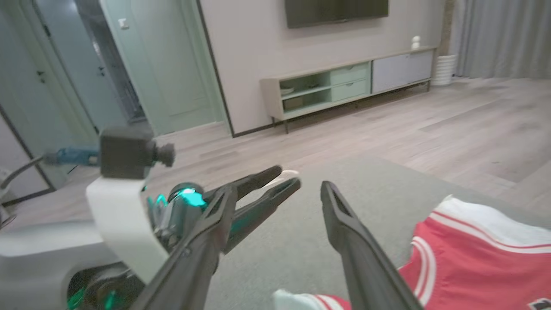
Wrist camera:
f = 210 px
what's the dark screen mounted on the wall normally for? Watching shows or videos
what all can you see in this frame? Gripper fingers, another robot gripper on the left, a red and white garment, a rug, a TV on the wall, a low cabinet, doors and a curtain.
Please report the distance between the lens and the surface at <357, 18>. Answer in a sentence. From the viewpoint of this photo, the surface at <357, 18> is 208.9 cm away.
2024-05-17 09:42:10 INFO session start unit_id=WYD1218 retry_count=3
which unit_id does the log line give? WYD1218
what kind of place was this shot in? It looks like a living room in a home, with light wood-look flooring.
